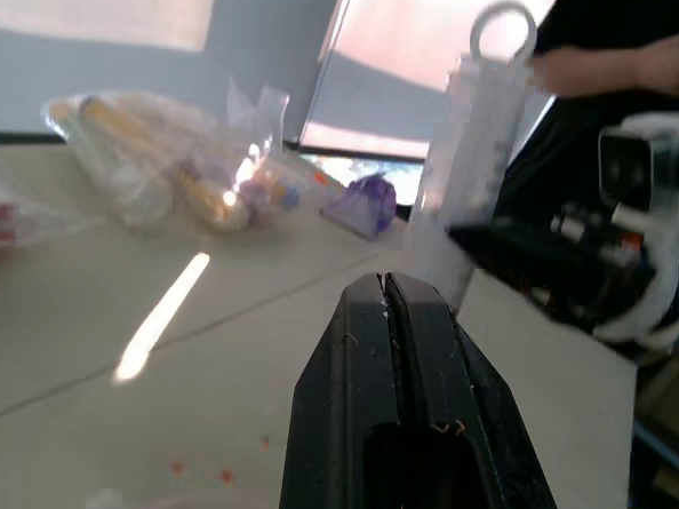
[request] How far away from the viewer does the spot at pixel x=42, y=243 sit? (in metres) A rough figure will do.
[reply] It's roughly 0.43 m from the lens.
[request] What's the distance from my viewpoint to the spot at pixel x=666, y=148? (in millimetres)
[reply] It's about 215 mm away.
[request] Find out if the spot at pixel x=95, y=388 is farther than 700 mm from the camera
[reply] nope
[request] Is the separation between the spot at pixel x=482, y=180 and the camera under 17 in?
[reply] yep
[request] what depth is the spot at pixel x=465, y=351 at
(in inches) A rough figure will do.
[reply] Roughly 3 in from the viewpoint.
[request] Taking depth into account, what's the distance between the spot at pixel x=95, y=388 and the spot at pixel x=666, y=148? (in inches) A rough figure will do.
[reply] That's roughly 15 in.
